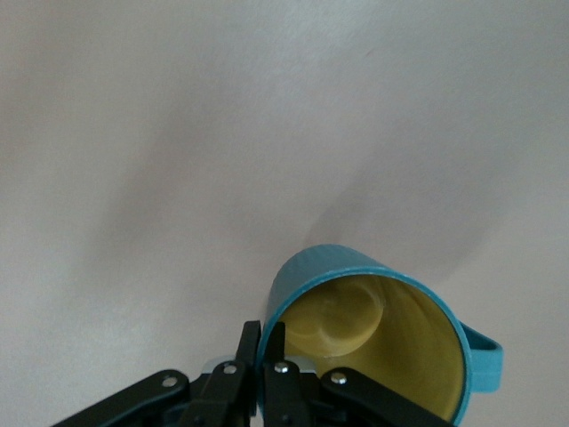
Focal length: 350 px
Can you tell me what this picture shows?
A black gripper is at the edge of a blue mug with a yellowish inside, against a plain pale surface.
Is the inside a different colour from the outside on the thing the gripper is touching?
Yes, it is
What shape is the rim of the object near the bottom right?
Round, like a circle
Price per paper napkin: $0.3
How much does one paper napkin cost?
$0.3
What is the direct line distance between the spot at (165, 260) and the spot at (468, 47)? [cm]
Approximately 26.2 centimetres.
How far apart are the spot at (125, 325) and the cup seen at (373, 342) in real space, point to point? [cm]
Approximately 18.2 centimetres.
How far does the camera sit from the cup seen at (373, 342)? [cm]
Approximately 20.6 centimetres.
